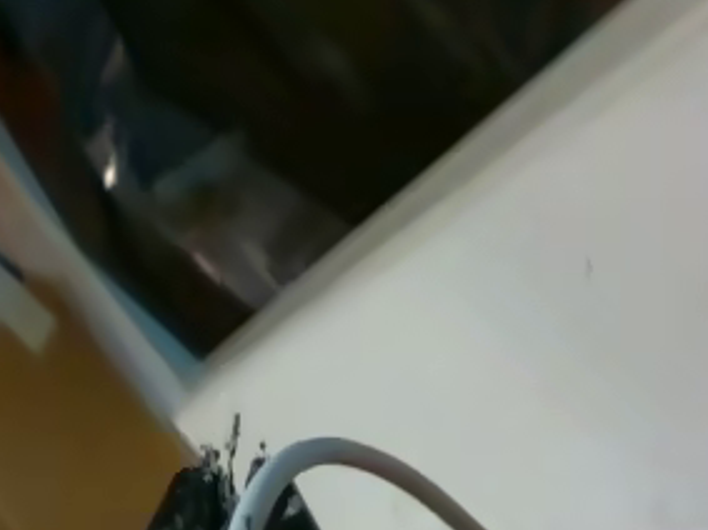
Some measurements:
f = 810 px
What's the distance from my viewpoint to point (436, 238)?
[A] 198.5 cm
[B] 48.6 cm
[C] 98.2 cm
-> B
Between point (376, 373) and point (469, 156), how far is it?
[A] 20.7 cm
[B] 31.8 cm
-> A
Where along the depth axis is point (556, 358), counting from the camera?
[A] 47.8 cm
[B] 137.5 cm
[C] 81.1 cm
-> A
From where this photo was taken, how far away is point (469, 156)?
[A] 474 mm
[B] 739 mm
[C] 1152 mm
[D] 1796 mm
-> A
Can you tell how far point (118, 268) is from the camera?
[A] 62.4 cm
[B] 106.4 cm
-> B
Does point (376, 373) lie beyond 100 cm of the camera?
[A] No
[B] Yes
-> A
